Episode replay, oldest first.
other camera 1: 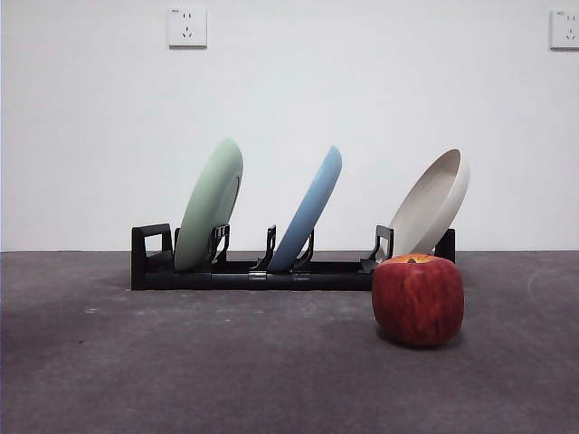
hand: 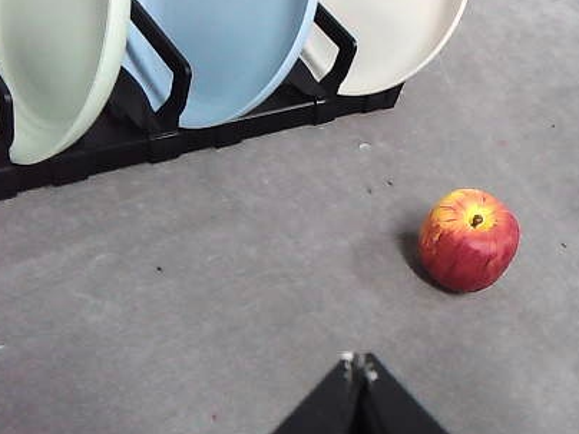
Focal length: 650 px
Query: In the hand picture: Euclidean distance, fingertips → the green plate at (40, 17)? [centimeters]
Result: 40.1
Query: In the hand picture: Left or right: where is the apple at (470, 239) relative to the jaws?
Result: right
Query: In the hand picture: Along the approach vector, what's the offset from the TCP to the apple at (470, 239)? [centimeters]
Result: 31.5
